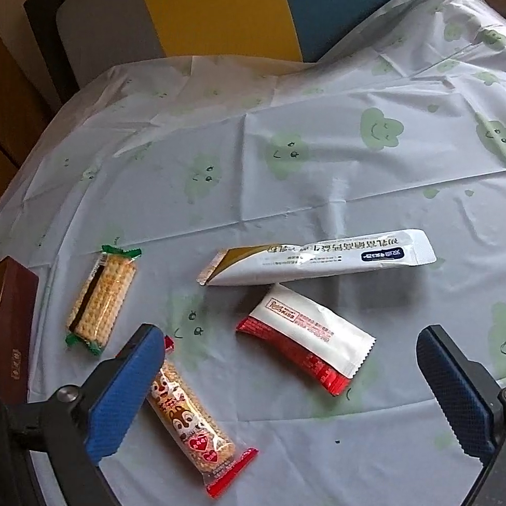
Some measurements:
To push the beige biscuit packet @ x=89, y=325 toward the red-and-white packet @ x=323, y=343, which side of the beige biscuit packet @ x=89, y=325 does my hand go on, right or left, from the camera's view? left
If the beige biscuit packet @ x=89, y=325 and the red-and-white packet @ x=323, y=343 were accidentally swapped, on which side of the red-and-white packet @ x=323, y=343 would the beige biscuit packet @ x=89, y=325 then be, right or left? right
